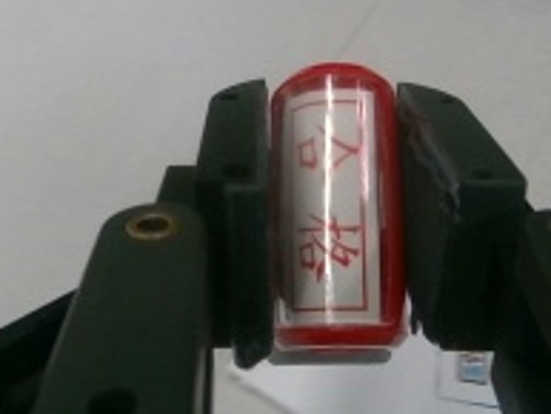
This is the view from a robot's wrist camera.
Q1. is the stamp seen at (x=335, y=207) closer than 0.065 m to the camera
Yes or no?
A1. No.

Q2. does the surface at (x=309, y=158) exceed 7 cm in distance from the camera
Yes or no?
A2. Yes.

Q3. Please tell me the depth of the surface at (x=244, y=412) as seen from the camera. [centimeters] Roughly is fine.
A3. 20 cm.

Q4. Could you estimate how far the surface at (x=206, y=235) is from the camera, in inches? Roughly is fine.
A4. 3 in.

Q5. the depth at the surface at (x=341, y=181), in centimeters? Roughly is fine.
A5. 10 cm.

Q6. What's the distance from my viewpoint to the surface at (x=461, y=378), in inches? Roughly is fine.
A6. 8 in.

